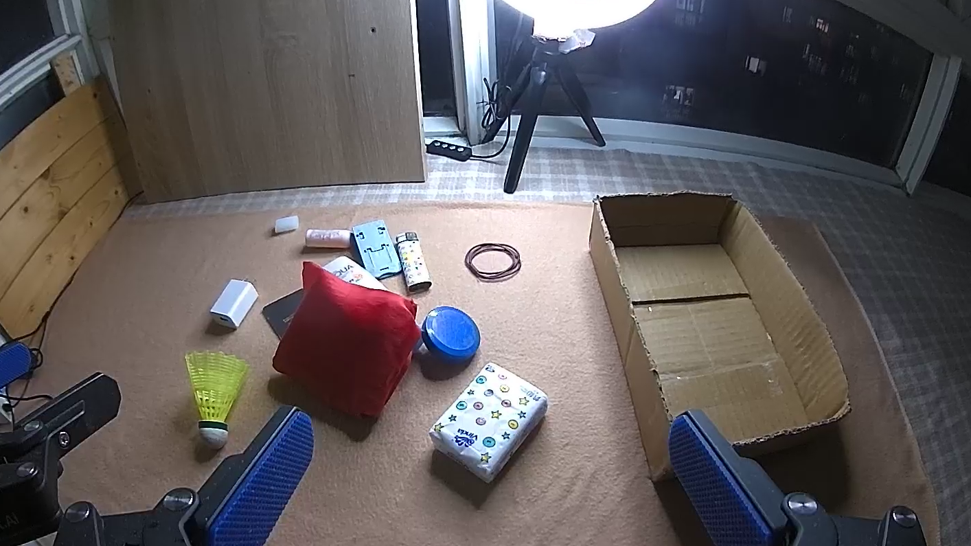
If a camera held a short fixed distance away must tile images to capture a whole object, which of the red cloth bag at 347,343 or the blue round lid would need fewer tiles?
the blue round lid

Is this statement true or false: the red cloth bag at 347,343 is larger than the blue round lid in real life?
true

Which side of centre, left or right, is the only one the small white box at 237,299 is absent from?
right

